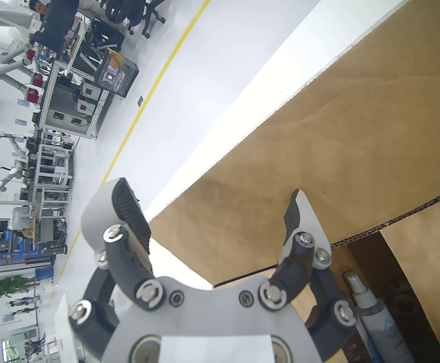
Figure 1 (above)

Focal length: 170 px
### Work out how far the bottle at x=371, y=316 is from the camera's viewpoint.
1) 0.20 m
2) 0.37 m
1

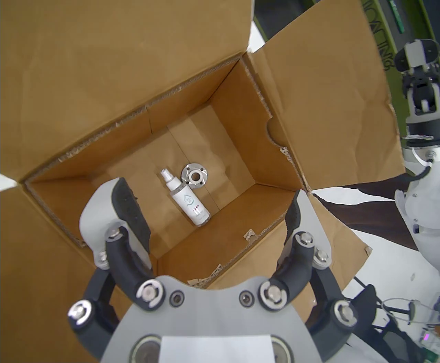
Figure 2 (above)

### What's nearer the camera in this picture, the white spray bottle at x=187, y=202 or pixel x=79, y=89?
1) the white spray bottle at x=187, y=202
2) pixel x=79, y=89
2

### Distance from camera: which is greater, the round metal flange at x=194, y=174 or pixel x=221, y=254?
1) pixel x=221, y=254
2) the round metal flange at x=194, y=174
2

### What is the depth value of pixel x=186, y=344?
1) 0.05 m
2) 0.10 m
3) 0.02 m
1

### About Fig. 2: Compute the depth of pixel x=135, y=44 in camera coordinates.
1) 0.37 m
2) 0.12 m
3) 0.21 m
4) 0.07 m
2

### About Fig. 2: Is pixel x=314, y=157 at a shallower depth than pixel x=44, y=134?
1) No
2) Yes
1

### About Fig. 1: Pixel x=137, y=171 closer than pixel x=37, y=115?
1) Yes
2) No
1

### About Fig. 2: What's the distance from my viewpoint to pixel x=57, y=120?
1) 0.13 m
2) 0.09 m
1

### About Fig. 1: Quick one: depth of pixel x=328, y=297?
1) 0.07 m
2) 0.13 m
1

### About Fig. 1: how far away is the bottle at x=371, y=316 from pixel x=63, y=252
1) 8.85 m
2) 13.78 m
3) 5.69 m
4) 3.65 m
3

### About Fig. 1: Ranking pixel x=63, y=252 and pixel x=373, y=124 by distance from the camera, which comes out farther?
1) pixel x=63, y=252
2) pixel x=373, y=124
1

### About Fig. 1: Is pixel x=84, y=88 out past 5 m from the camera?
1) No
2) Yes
1

